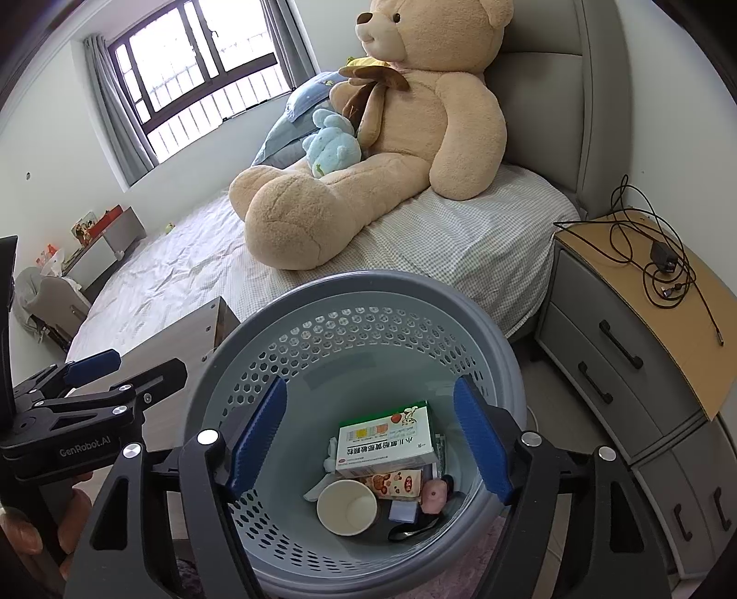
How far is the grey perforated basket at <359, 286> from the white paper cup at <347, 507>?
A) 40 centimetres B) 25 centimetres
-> B
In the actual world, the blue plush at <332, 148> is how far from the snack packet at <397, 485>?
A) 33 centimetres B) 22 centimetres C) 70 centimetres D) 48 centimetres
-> C
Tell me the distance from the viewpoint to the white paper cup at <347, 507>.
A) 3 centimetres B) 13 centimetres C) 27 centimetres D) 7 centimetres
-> C
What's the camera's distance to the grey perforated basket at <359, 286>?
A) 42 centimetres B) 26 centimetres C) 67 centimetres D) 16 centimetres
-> B
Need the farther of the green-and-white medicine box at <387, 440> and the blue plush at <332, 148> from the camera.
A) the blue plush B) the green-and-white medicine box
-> A
